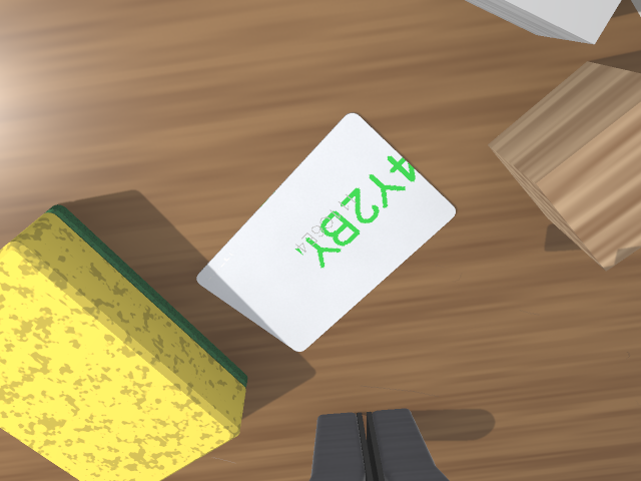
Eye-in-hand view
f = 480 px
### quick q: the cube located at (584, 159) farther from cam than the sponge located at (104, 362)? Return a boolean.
False

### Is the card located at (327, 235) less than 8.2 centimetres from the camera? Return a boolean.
False

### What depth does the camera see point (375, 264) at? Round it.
18 centimetres.

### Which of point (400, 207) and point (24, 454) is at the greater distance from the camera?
Point (24, 454).

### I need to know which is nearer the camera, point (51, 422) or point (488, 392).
Point (51, 422).

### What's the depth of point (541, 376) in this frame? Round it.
21 centimetres.

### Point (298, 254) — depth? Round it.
18 centimetres.

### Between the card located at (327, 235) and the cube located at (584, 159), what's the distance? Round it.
9 centimetres.

